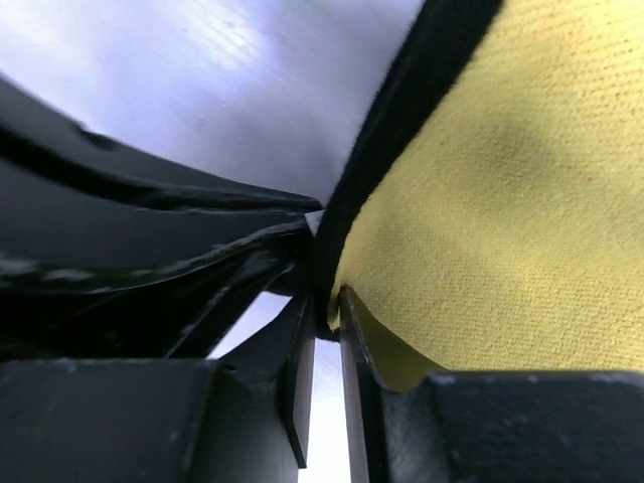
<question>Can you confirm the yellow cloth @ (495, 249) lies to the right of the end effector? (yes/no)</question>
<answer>Yes</answer>
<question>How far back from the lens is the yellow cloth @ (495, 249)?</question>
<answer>About 12.8 cm</answer>
